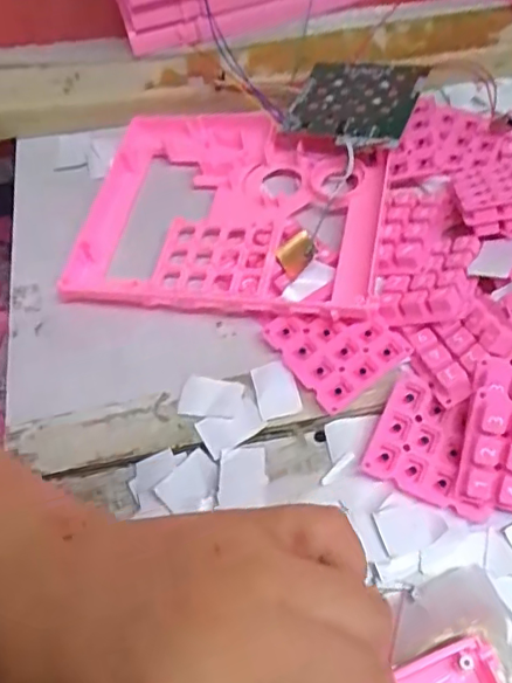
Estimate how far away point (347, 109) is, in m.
0.367
